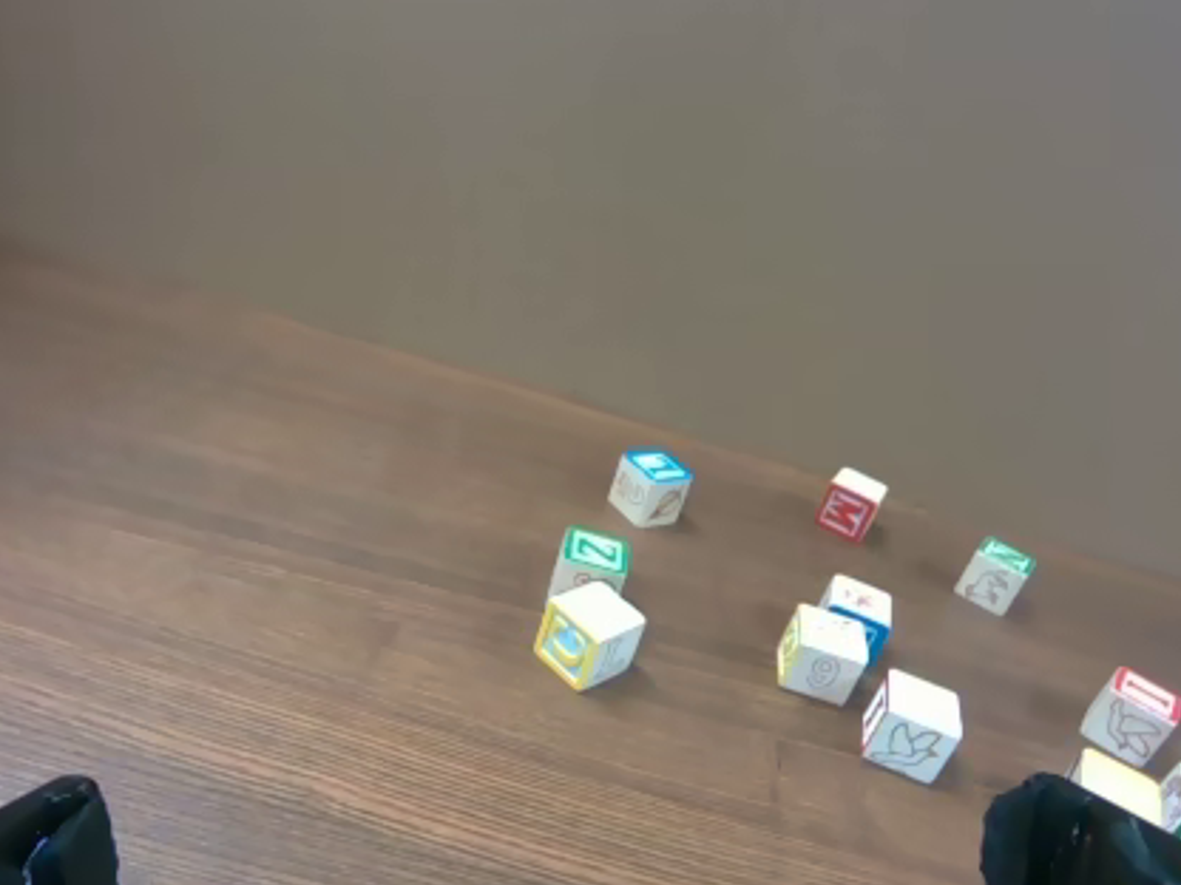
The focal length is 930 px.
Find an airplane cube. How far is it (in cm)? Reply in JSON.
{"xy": [915, 710], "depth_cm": 37.6}
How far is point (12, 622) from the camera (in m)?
0.33
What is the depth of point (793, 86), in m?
0.53
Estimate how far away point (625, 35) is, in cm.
52.4
